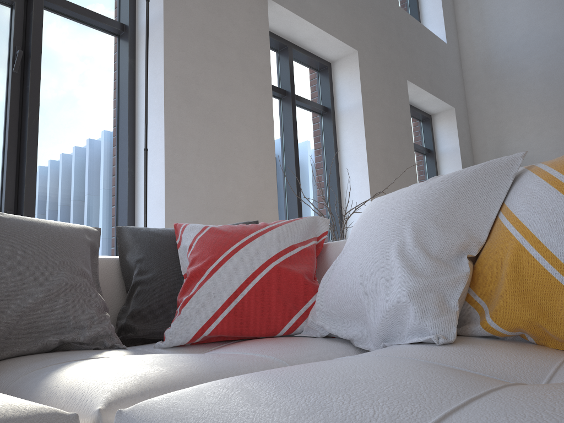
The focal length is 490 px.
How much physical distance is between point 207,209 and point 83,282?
1883 mm

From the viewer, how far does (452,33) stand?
23.0 ft

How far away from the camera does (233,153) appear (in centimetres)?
344

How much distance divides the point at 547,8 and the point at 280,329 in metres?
6.79

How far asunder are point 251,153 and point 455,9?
5.27 meters

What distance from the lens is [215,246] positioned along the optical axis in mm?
1448

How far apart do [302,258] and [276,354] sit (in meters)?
0.46

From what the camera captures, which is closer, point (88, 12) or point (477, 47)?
point (88, 12)

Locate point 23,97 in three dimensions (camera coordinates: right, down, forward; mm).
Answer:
(-1518, -671, 2866)

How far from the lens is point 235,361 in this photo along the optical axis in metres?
0.94

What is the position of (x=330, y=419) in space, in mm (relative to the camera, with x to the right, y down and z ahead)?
(47, 202, 473)

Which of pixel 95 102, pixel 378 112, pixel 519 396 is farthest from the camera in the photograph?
pixel 378 112

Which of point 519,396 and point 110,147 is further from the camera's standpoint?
point 110,147

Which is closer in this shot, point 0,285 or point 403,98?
point 0,285

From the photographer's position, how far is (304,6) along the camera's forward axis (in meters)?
4.39

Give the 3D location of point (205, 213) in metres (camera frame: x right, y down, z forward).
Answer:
(-0.50, 0.01, 3.17)

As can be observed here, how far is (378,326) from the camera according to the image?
1043mm

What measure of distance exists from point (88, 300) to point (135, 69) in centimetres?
244

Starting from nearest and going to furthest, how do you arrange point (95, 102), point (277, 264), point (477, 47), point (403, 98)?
point (277, 264)
point (95, 102)
point (403, 98)
point (477, 47)

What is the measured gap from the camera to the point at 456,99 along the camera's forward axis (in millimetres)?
6708

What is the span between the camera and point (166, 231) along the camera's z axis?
1.70 m

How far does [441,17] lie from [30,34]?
5.72m

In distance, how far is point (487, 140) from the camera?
22.1 ft
